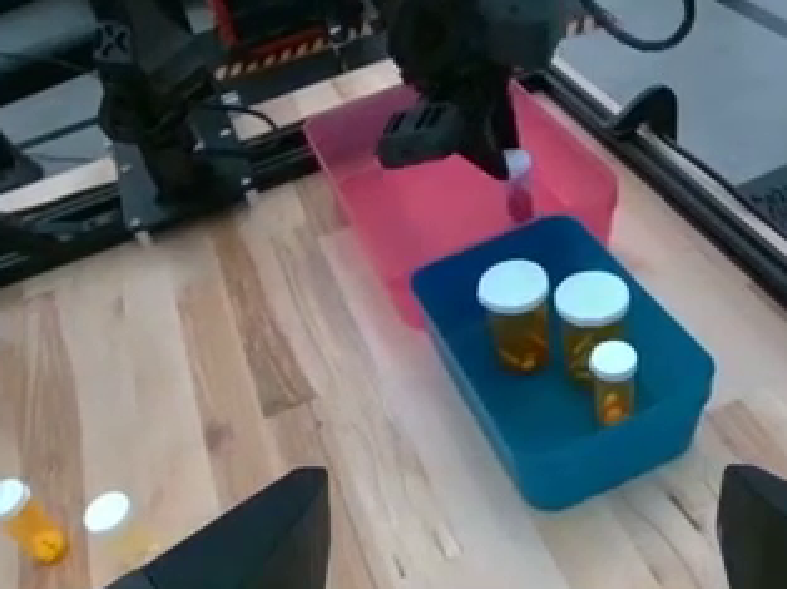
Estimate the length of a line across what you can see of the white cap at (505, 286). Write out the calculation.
Actual size ≈ 4.5 cm
Edges: (479, 286), (547, 286)
Apparent size = 547 - 479 = 68 px
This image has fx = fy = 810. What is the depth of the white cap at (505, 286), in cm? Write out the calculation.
Distance = focal length * actual size / apparent size = 810 * 4.5 / 68 = 53.6 cm
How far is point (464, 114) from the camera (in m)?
0.521
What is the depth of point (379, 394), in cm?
57.8
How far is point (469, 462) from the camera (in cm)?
52.0
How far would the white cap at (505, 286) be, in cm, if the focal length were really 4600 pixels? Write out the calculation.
Distance = focal length * actual size / apparent size = 4600 * 4.5 / 68 = 304.4 cm
